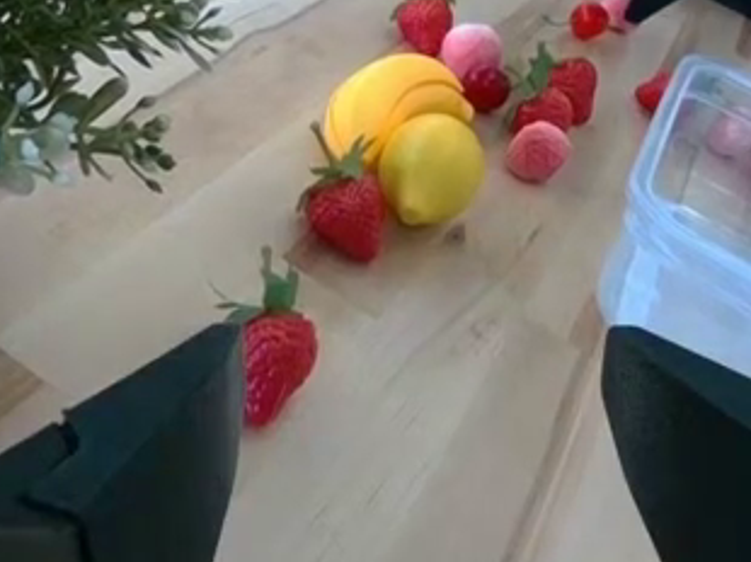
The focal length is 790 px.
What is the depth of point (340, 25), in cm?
38.8
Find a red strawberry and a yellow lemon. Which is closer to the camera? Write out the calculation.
Red strawberry: pixel (485, 83), depth ≈ 41.2 cm
Yellow lemon: pixel (432, 156), depth ≈ 31.5 cm
Depths: 31.5 < 41.2
Closer to the camera: yellow lemon
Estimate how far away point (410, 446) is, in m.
0.231
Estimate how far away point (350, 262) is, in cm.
27.8
